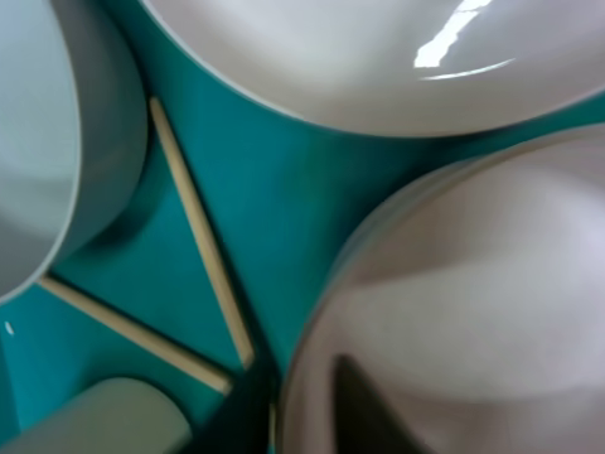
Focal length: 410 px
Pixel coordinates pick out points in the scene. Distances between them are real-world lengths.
**Question:** Any idea how far the spot at (339, 215) is from the spot at (175, 251)?
**Answer:** Approximately 0.065 m.

**Question:** If I'm looking through this camera, how far away is the spot at (168, 267)?
**Answer:** Approximately 0.159 m.

**Question:** How much distance separates the camera from the spot at (448, 376)?
**Answer:** Approximately 0.132 m.

**Question:** distance from the spot at (140, 154) to the spot at (168, 267)?
**Answer:** Approximately 0.046 m.

